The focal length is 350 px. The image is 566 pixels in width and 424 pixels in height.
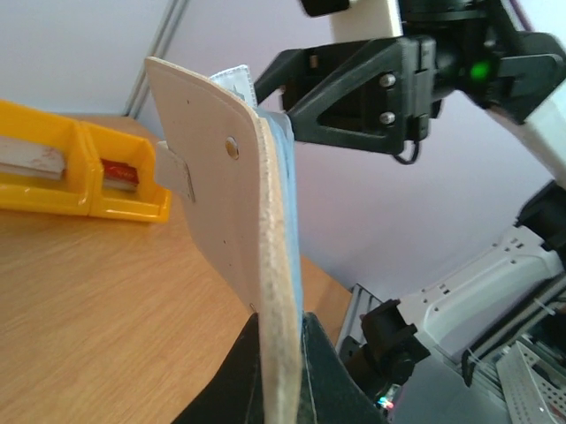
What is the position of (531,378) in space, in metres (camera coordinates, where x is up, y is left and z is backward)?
(-0.359, -0.533, -0.727)

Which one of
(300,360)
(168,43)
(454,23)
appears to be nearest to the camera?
(300,360)

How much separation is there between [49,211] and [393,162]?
2.027ft

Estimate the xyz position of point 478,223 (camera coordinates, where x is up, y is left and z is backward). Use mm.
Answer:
(-30, -406, -706)

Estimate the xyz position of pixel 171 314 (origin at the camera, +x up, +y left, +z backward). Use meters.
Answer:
(-0.139, 0.145, -0.458)

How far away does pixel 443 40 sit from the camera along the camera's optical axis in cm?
25.7

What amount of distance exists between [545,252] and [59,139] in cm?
70.5

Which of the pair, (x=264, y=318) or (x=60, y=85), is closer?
(x=264, y=318)

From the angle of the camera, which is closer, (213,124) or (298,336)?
(298,336)

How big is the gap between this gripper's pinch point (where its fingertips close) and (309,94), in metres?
0.126

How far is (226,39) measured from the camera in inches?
31.16

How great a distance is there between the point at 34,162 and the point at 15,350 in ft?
0.986

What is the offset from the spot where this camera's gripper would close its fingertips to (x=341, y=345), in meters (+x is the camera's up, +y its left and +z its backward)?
(-0.202, -0.106, -0.501)

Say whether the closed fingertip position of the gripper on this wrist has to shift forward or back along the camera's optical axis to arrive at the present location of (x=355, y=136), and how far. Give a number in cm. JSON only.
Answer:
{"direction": "forward", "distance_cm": 9.7}

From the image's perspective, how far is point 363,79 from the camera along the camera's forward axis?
0.181 metres

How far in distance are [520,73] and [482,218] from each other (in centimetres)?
51.7

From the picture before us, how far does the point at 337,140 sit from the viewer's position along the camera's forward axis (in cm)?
18.7

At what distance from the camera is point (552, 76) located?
26.0 cm

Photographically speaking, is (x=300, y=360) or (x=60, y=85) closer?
(x=300, y=360)

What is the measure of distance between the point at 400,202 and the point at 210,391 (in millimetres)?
736

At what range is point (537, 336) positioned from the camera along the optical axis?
1220mm

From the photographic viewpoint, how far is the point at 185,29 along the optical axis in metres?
0.818

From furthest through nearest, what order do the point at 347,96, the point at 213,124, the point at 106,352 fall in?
the point at 106,352
the point at 347,96
the point at 213,124

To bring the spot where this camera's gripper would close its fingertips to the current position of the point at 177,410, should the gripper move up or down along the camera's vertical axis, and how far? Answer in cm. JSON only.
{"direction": "down", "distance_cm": 17.9}

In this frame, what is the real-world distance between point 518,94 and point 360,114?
14.9 cm

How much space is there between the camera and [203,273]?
55.9 centimetres

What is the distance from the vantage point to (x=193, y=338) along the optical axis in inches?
17.61
